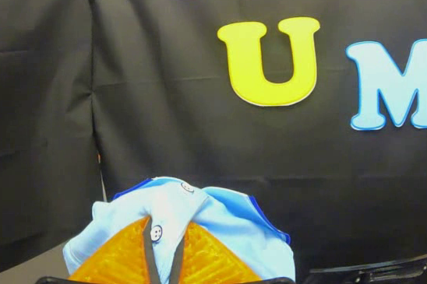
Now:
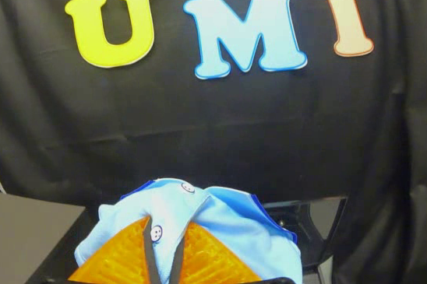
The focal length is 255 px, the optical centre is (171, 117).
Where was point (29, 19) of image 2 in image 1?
[175, 39]
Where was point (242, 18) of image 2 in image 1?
[402, 71]
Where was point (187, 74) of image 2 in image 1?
[341, 122]
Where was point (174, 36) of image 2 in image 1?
[332, 80]
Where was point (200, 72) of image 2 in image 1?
[356, 123]
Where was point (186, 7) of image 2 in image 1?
[349, 51]
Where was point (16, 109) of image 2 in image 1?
[150, 135]
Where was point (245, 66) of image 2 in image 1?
[399, 121]
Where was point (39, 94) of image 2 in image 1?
[180, 123]
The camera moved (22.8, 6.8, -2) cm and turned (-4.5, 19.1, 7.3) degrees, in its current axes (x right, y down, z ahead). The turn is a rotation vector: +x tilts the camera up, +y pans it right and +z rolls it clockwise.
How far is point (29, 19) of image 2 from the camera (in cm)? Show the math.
In image 1: (175, 39)
Lens distortion: too large to triangulate
Estimated depth ≈ 76.2 cm
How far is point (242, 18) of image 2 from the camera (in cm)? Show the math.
In image 1: (402, 71)
Lens distortion: too large to triangulate
Estimated depth ≈ 71.4 cm
